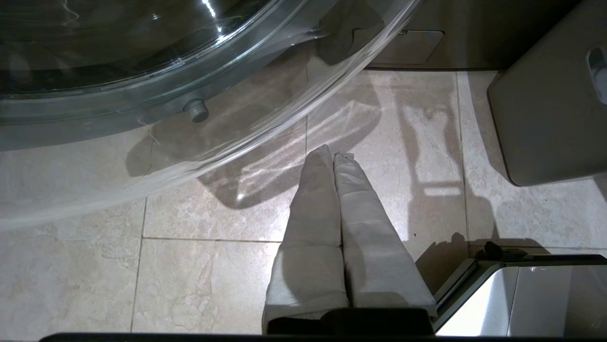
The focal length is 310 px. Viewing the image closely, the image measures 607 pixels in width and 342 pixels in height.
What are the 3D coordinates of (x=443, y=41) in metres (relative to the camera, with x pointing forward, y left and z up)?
(0.574, -0.264, 0.250)

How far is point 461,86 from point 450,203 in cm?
26.3

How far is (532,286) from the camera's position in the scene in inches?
14.25

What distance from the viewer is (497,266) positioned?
36.6 cm

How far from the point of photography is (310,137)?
2.183 feet

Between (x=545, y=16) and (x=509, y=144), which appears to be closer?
(x=545, y=16)

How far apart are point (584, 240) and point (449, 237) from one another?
0.891 feet

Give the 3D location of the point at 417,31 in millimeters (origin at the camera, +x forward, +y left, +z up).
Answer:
(549, -205, 257)

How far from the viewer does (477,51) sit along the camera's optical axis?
0.60 m

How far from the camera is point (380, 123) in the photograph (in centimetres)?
67.0

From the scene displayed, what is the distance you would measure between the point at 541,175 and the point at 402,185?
0.24 meters

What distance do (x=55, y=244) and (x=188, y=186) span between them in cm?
28.6

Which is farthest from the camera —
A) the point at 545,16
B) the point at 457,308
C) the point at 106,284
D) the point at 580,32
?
the point at 106,284

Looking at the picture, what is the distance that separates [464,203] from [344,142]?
0.28 meters

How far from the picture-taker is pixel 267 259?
24.70 inches

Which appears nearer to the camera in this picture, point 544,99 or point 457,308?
point 457,308

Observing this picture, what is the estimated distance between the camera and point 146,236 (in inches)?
24.70

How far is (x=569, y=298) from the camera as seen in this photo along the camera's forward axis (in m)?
0.36

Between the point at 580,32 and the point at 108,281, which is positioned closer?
the point at 580,32

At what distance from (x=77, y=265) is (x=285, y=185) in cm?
44.8

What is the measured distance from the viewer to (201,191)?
64.4cm

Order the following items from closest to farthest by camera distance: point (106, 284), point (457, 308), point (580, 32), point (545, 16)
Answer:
point (457, 308), point (580, 32), point (545, 16), point (106, 284)

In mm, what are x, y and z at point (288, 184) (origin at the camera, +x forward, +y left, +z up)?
(646, 31, -18)
